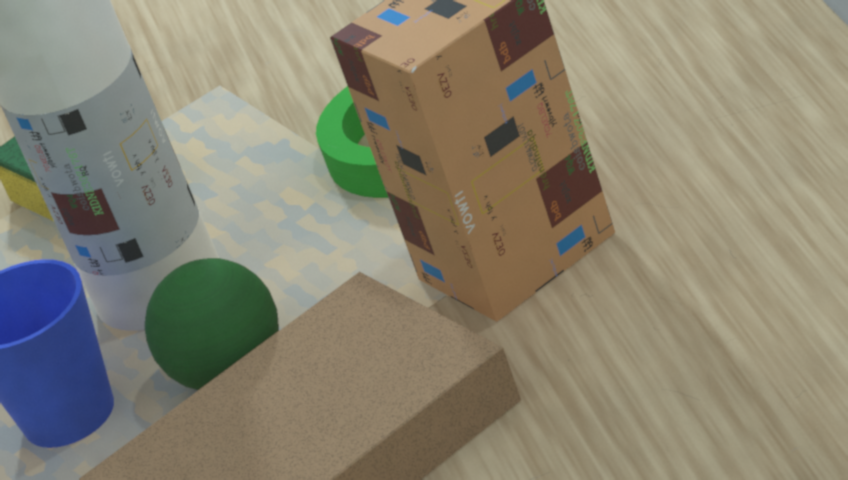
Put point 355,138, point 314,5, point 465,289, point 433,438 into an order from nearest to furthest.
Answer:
point 433,438 < point 465,289 < point 355,138 < point 314,5

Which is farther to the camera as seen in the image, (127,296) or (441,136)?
(127,296)

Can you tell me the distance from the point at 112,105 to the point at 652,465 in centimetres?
35.5

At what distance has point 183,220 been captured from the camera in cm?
141.0

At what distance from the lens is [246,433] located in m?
1.266

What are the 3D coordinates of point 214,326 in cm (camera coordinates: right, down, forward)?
(-10.8, 4.5, 131.5)

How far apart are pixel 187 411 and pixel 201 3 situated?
48.8 cm

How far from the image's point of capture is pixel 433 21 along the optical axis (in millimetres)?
1281

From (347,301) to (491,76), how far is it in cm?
14.4

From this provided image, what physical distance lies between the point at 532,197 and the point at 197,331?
18.7 centimetres

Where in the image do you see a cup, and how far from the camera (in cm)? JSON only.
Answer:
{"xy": [52, 360], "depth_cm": 132.4}

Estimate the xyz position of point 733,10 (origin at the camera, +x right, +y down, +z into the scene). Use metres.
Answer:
(0.184, -0.136, 1.516)

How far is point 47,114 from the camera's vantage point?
1.344m

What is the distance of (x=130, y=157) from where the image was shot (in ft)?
4.497

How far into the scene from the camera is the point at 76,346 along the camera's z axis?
1.333 m

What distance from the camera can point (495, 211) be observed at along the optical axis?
51.71 inches

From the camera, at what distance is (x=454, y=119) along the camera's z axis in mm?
1277

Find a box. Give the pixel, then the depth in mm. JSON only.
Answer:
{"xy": [476, 144], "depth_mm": 1291}

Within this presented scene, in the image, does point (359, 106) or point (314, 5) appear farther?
point (314, 5)
